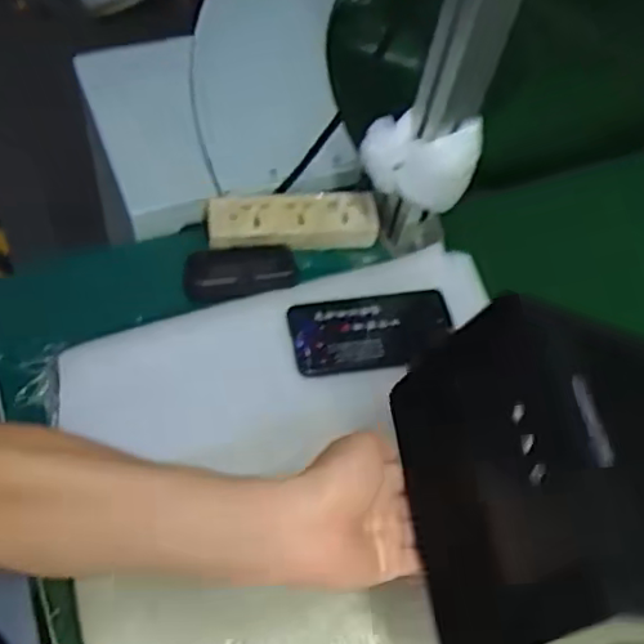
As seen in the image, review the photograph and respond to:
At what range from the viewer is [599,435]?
0.379m

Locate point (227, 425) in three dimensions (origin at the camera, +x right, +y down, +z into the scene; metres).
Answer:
(-0.087, 0.095, 0.676)

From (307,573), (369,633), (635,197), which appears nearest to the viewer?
(307,573)

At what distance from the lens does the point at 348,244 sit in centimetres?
76.2

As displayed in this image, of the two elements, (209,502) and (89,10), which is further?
(89,10)

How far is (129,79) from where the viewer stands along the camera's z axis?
0.860 metres

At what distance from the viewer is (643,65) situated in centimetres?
110.5

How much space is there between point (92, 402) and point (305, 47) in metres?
0.535

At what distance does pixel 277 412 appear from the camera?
672 mm

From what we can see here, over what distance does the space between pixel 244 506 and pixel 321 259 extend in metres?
0.388

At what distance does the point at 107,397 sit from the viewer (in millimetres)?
672

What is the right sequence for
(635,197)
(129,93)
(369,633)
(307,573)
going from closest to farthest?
(307,573), (369,633), (129,93), (635,197)

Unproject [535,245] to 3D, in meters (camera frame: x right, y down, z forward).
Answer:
(0.358, -0.129, 1.245)

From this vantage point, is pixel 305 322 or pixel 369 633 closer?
pixel 369 633

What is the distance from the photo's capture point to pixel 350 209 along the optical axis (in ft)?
2.511

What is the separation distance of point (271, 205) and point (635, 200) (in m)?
0.597

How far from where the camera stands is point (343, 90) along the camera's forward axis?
0.940 m

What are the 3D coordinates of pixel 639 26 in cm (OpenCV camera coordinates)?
(47.2, -43.9, 110.6)

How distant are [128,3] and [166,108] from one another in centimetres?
180.0

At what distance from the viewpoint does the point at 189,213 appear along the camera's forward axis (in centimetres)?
75.0

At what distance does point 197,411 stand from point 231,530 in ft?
0.887

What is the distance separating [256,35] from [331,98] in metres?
0.120

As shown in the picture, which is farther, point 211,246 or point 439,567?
point 211,246
